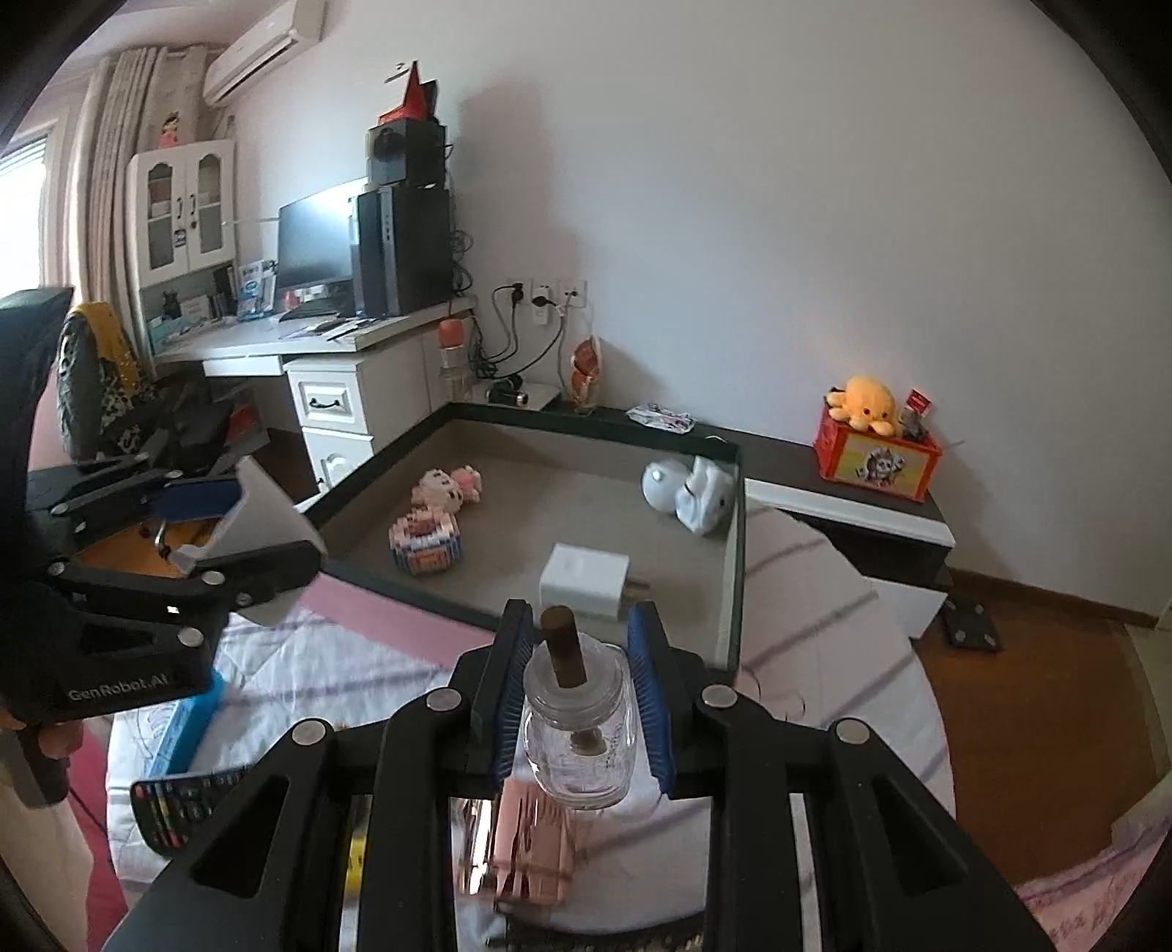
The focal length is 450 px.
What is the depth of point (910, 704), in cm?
20.1
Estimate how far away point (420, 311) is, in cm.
111.3
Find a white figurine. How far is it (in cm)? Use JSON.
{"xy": [665, 477], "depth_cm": 33.9}
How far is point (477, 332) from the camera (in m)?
1.36
